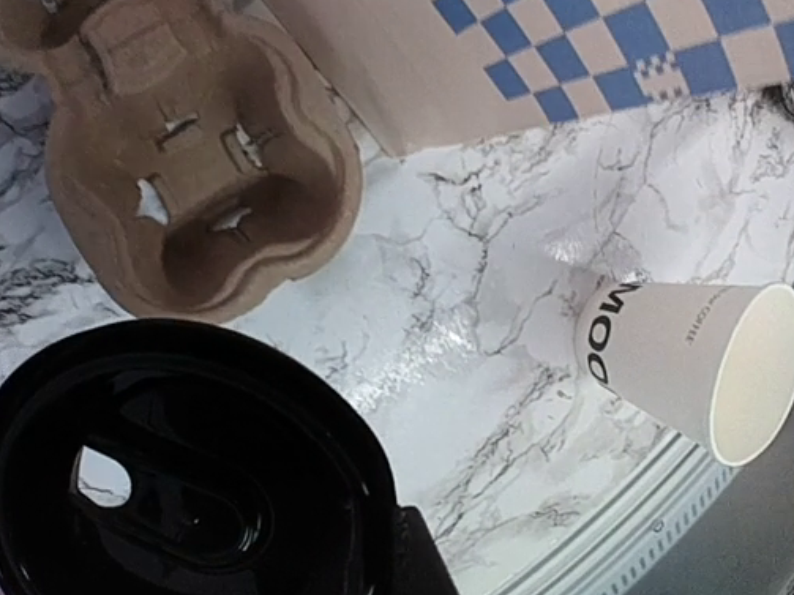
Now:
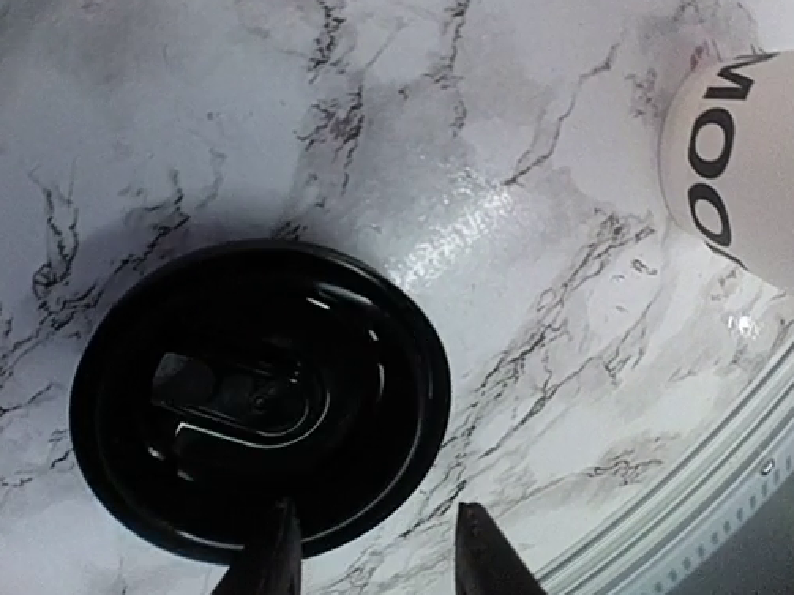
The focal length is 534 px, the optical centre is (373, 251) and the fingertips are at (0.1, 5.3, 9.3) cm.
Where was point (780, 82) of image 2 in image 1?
[637, 305]
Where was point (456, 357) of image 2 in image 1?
[464, 439]
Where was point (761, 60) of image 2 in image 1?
[631, 290]
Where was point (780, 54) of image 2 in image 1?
[642, 286]
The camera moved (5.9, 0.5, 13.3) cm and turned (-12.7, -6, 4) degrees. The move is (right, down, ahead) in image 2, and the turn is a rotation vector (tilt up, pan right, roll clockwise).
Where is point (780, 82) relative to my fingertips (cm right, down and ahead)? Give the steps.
In image 1: (637, 305)
Lens distortion: too large to triangulate
Depth ≈ 9.9 cm
Right of the camera ≈ 10.0 cm
Down from the camera ≈ -4.1 cm
Offset = (right, down, depth) - fingertips = (10.0, -4.1, 9.9) - (0.1, 5.3, 9.3) = (9.9, -9.4, 0.6) cm
Between the fingers? no
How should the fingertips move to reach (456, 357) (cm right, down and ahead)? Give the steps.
In image 1: (464, 439)
Lens distortion: too large to triangulate
Depth ≈ 14.7 cm
Right of the camera = (x - centre x) * depth / focal length = (456 - 373) * 14.7 / 534 = 2.3 cm
Down from the camera = (y - centre y) * depth / focal length = (357 - 251) * 14.7 / 534 = 2.9 cm
Offset = (right, down, depth) - fingertips = (2.3, 2.9, 14.7) - (0.1, 5.3, 9.3) = (2.2, -2.4, 5.4) cm
Between the fingers? no
